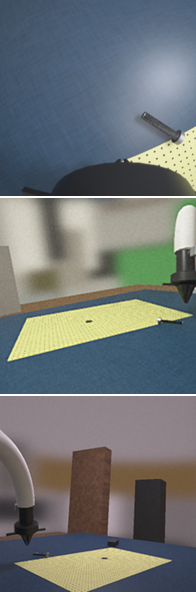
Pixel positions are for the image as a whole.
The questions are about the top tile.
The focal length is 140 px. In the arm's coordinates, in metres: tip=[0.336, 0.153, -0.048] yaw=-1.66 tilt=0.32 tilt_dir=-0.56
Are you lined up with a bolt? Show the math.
Bolt: pixel (166, 129)
Spot straight below the gripper: (115, 148)
Error right in the image: about 0.060 m
Error up in the image: about 0.021 m
Image right, in the arm's axes = (cos(yaw), sin(yaw)) = (cos(-1.66), sin(-1.66)) = (-0.089, -0.996)
Image up, in the arm's axes = (-sin(yaw), cos(yaw)) = (0.996, -0.089)
Move = error right * image right + error up * image up = 0.060 * (-0.089, -0.996) + 0.021 * (0.996, -0.089) = (0.016, -0.062) m
New position = tip + move = (0.336, 0.153) + (0.016, -0.062) = (0.352, 0.091) m
Distance to move = sqrt(0.016^2 + (-0.062)^2) = 0.064 m
Lined up (within 0.02 m)? 0.064 >= 0.02, so no
